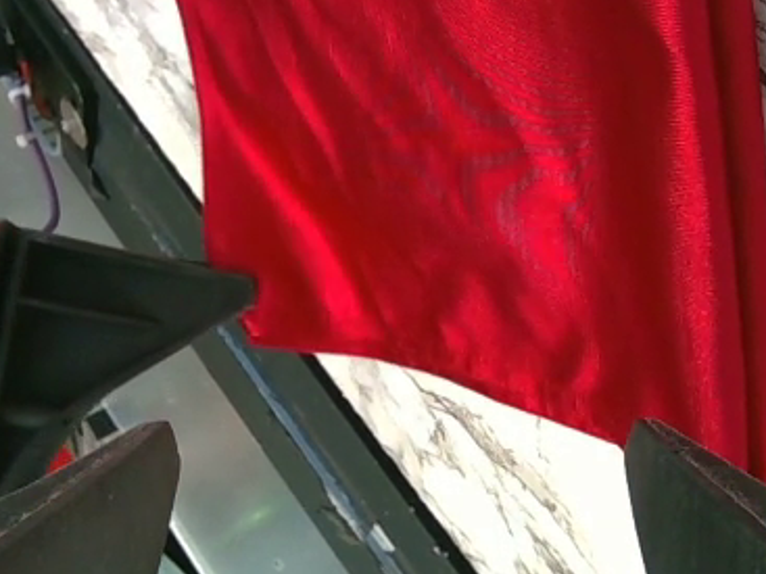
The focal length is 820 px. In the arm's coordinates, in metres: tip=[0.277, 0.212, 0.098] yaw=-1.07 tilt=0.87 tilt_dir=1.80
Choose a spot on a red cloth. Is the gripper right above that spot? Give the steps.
Red cloth: at (474, 36)
Where the gripper would land: (656, 278)
Gap right in the picture ≈ -0.064 m
Gap up in the picture ≈ 0.040 m
Picture right, in the arm's axes = (cos(yaw), sin(yaw)) = (cos(-1.07), sin(-1.07)) = (0.480, -0.877)
Picture up, in the arm's axes = (-sin(yaw), cos(yaw)) = (0.877, 0.480)
Move = gap right × picture right + gap up × picture up = -0.064 × (0.480, -0.877) + 0.040 × (0.877, 0.480) = (0.004, 0.075) m
New position = tip + move = (0.277, 0.212) + (0.004, 0.075) = (0.281, 0.287) m
Distance to move = √(0.004² + 0.075²) = 0.075 m
Lined up (within 0.02 m)? 0.075 ≥ 0.02, so no
